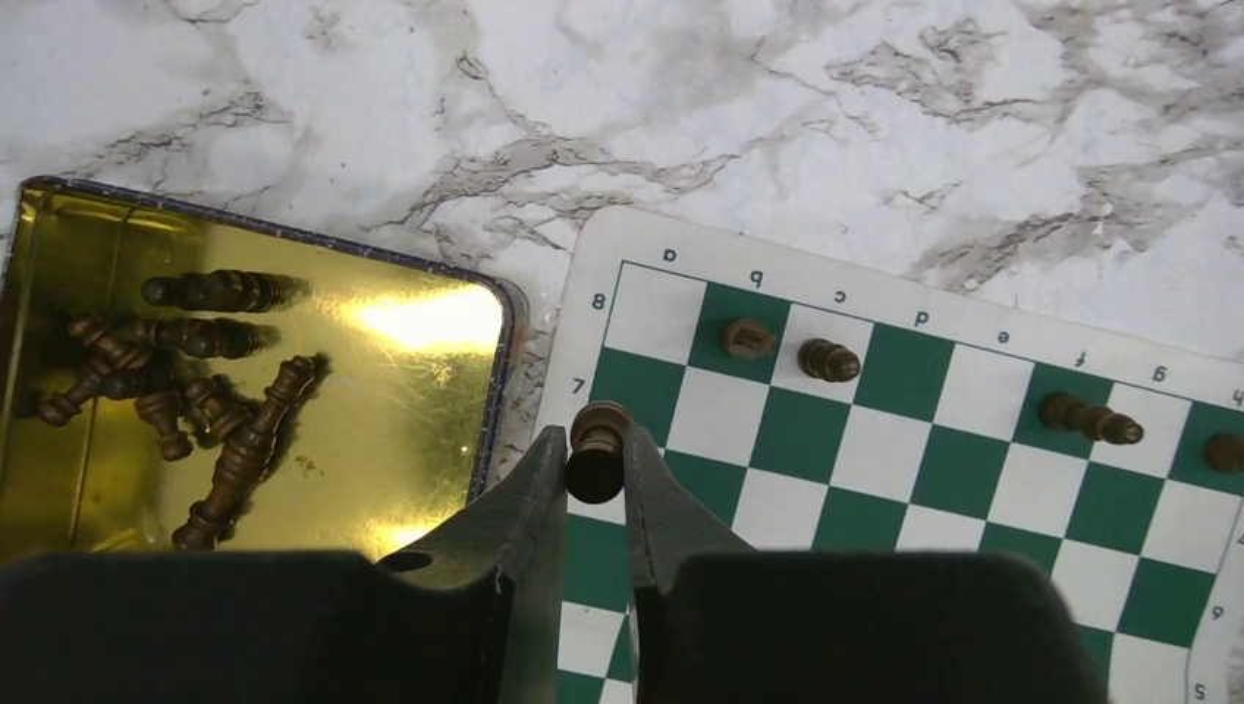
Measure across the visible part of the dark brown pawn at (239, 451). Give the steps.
Physical size ≈ 1.8 cm
Endpoints: (224, 443), (266, 467)
Apparent size = √((266 - 224)² + (467 - 443)²) = 48 px
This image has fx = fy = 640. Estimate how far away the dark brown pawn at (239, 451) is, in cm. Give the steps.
Depth = focal length × physical size / apparent size = 640 × 1.8 / 48 = 24.0 cm
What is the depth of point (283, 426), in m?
0.269
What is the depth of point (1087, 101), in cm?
26.6
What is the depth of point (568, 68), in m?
0.260
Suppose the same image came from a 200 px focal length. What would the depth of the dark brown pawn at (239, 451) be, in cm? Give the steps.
Depth = focal length × physical size / apparent size = 200 × 1.8 / 48 = 7.5 cm
